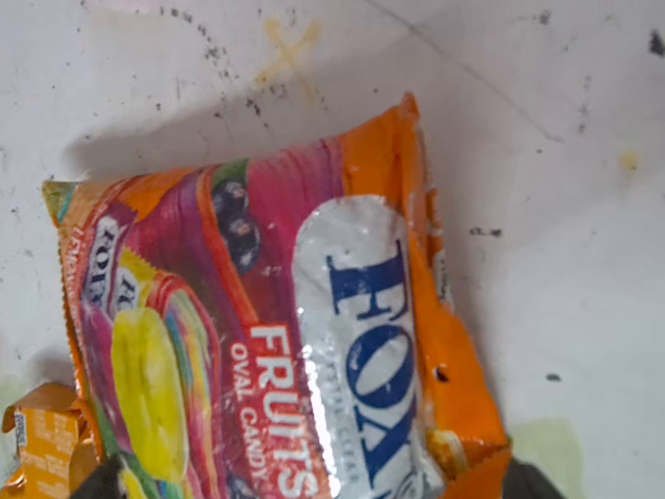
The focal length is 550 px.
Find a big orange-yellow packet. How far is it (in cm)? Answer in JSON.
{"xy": [281, 384], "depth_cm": 13.9}
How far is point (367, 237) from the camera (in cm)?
12.8
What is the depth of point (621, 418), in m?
0.149
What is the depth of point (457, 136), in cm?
15.2
